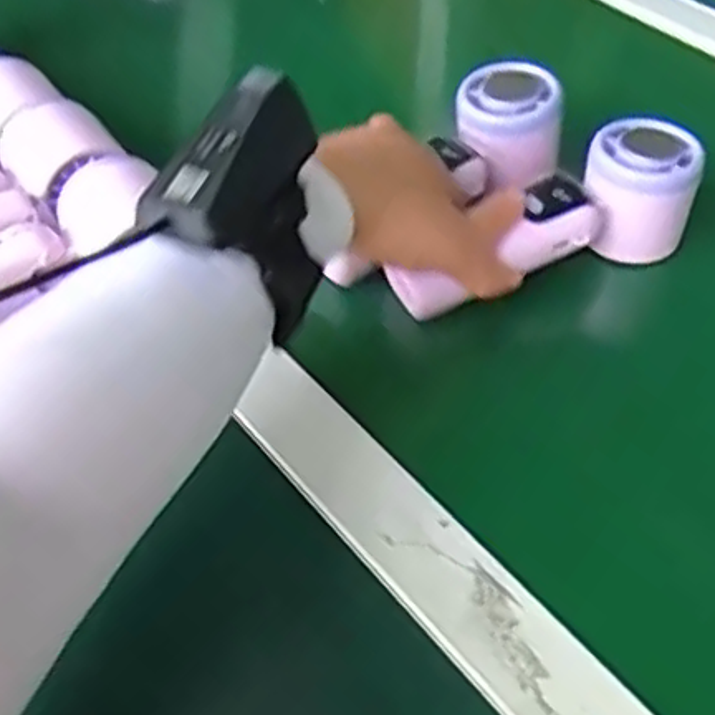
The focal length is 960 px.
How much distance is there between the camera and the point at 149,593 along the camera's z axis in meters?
0.41

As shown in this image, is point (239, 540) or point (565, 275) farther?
point (565, 275)

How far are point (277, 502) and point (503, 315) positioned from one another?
0.15 metres

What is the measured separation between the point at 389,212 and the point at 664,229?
0.16m

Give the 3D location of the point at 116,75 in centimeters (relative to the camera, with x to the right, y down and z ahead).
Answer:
(-27.1, -31.7, 111.3)

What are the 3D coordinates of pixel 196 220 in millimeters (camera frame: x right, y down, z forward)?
(-51, -43, 310)

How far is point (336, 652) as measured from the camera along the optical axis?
18.98 inches

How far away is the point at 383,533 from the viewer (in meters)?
0.37

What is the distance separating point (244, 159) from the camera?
1.054 ft

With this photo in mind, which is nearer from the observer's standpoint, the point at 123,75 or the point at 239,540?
the point at 239,540

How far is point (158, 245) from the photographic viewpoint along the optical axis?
0.996ft

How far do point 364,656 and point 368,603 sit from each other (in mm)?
31

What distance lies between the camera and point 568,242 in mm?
473

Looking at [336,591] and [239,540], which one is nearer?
[239,540]

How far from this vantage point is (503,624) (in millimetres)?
347

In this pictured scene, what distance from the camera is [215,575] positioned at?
429 mm

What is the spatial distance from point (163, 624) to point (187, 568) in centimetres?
2.9

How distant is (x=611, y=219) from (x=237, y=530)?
239mm

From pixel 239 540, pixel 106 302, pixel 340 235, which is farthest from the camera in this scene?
pixel 239 540

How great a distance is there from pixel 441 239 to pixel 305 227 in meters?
0.10

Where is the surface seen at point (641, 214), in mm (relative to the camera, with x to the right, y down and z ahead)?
(141, -71, 478)

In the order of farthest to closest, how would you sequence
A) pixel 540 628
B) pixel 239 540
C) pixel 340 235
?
pixel 239 540 > pixel 340 235 > pixel 540 628

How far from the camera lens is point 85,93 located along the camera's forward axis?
1.07 m
